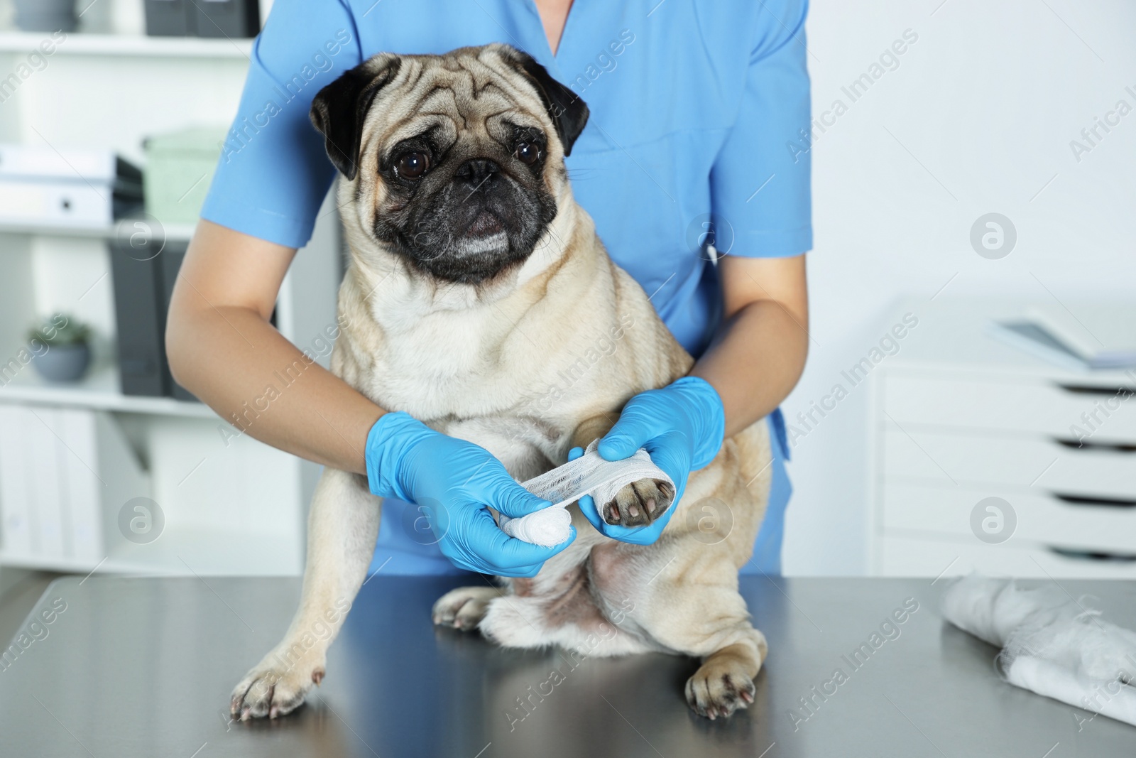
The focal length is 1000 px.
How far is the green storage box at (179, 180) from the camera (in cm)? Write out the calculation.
Endpoints: (184, 128), (184, 223)
Real size ≈ 30.2 cm
Size in the image = 223 - 128 = 95 px
Distance = focal length × real size / size in the image = 1000 × 30.2 / 95 = 317.9 cm
